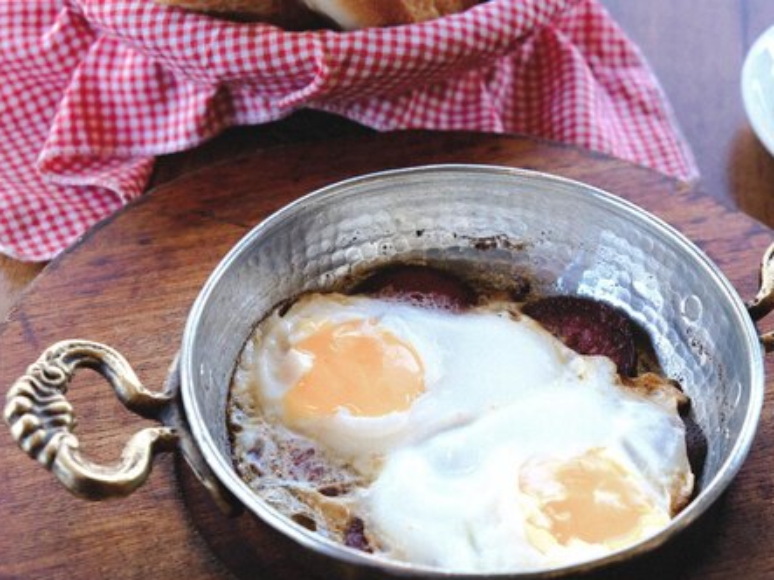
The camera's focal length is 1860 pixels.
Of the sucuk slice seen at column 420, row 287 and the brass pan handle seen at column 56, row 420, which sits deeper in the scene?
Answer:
sucuk slice
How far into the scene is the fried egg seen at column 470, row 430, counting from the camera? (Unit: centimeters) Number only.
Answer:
54.3
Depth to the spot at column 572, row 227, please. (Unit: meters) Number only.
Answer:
0.581
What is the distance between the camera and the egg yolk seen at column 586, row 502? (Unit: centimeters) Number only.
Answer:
52.0
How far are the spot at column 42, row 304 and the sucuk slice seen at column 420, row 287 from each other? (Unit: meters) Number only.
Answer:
0.119
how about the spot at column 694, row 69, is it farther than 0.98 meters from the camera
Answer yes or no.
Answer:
No
